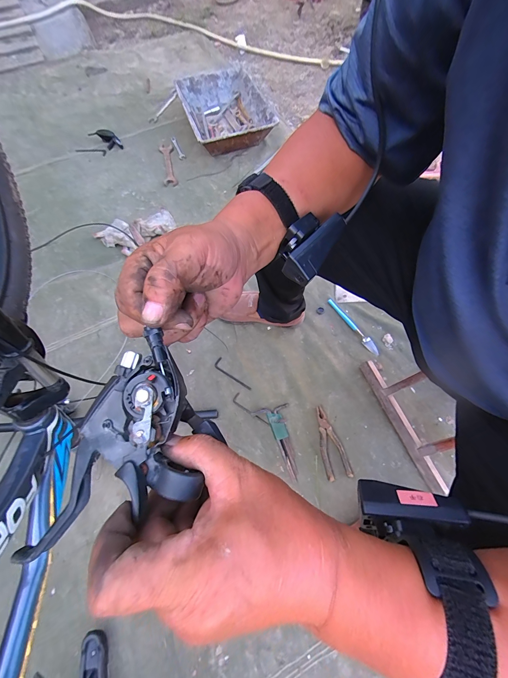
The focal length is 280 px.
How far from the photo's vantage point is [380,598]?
14.0 centimetres

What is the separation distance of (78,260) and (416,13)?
3.459ft

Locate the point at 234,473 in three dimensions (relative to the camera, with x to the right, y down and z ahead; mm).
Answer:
(-12, 80, 167)

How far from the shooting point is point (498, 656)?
0.129 meters

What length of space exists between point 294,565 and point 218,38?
83.85 inches

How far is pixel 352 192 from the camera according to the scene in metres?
0.294

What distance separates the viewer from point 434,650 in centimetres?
13.1

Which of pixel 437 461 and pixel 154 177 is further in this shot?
pixel 154 177

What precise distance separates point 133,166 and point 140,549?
1.368 m

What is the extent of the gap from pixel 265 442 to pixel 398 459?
31.8 centimetres

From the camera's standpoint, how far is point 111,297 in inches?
35.77

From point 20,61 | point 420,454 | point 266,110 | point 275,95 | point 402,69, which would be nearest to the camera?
point 402,69

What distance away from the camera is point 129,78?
1.359 metres

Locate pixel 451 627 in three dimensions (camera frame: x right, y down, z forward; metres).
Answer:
(0.096, 0.140, 0.135)

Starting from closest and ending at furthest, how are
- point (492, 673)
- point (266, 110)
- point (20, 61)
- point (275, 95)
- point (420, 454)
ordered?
1. point (492, 673)
2. point (420, 454)
3. point (266, 110)
4. point (275, 95)
5. point (20, 61)

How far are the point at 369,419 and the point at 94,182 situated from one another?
132.5cm

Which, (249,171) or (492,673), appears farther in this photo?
(249,171)

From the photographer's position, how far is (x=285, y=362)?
29.93 inches

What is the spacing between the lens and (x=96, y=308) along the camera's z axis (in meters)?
0.877

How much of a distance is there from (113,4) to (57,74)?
1.681 feet

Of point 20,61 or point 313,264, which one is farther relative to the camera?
point 20,61

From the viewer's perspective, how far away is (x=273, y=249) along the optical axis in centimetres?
27.0

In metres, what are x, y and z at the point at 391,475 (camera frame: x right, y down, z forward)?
(0.321, 0.316, 0.646)
